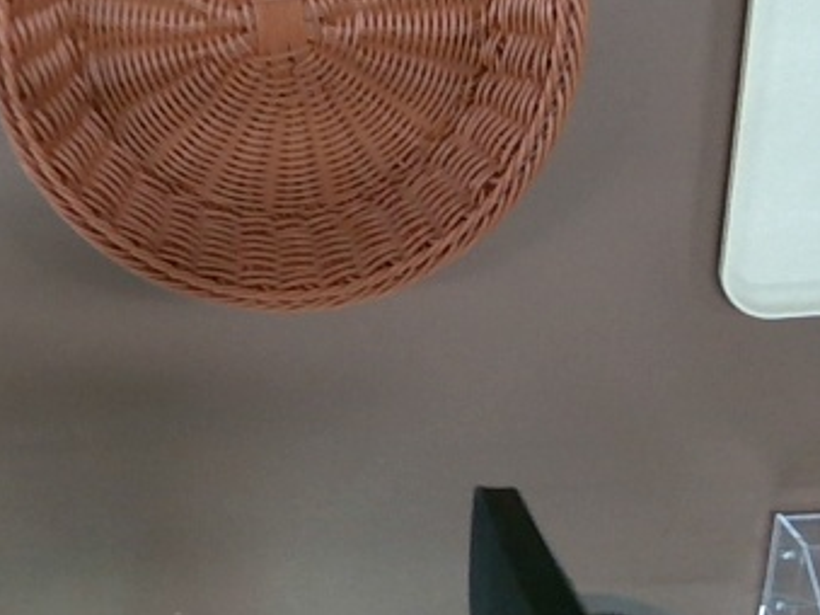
Q1. Which way is the basket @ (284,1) from the hand, and how far along each of the hand's axes? Use a full sentence.
A1. In the end effector's own frame, reaching the basket takes a move of 2.0 centimeters to the right, 10.1 centimeters up and 35.2 centimeters forward.

